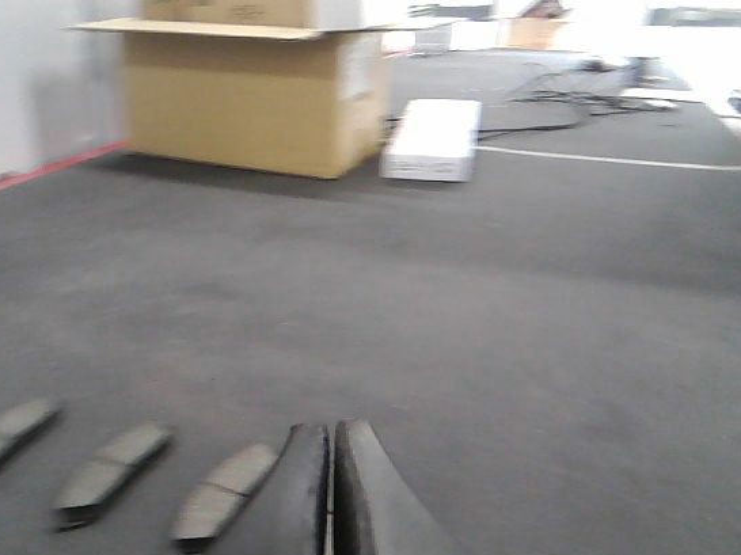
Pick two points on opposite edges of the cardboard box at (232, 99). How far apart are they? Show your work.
Actual size ≈ 49.8 cm
Edges: (126, 94), (384, 107)
Size in the image = sqrt((384 - 126)^2 + (107 - 94)^2) = 258 px
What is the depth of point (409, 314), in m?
0.725
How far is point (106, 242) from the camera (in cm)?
91.5
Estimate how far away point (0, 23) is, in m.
1.153
